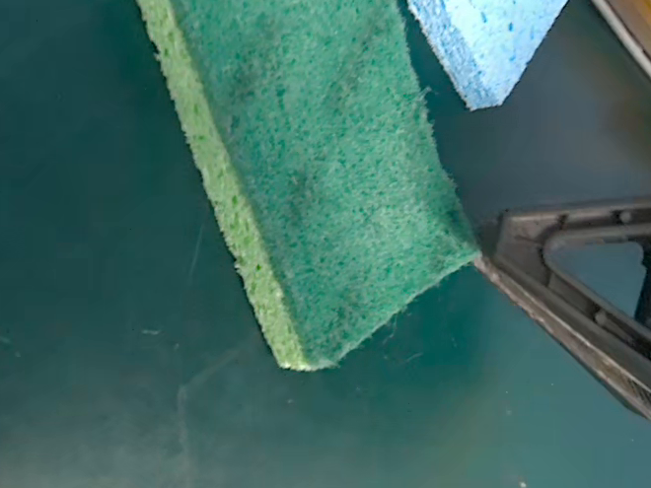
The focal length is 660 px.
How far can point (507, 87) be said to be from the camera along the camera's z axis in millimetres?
225

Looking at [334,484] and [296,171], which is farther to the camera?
[334,484]

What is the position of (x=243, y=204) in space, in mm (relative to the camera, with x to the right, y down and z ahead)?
(-21, -9, 164)

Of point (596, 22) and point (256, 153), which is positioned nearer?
point (256, 153)

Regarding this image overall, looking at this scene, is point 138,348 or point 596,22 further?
point 596,22

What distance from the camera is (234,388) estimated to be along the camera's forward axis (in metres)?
0.178

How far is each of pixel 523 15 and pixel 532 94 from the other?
1.42 inches

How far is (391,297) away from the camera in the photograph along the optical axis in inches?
7.32

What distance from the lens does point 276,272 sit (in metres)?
0.168

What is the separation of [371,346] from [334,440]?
0.091 feet

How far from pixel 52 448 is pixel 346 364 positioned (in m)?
0.085

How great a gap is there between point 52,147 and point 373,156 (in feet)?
0.270

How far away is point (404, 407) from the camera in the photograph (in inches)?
8.51

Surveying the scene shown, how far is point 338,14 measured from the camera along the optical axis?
17.4cm

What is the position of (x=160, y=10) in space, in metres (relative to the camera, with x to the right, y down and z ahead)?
(-0.039, -0.052, 0.152)

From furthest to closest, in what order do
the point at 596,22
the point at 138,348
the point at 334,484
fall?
the point at 596,22
the point at 334,484
the point at 138,348

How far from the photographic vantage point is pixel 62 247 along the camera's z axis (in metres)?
0.149

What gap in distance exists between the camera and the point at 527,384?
254mm

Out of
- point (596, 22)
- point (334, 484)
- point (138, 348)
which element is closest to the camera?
point (138, 348)

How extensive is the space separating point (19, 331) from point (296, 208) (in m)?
0.070

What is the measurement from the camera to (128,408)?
0.160 metres

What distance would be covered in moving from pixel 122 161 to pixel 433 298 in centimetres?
11.3

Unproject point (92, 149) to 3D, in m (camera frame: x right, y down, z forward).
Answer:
(-0.055, -0.021, 0.153)
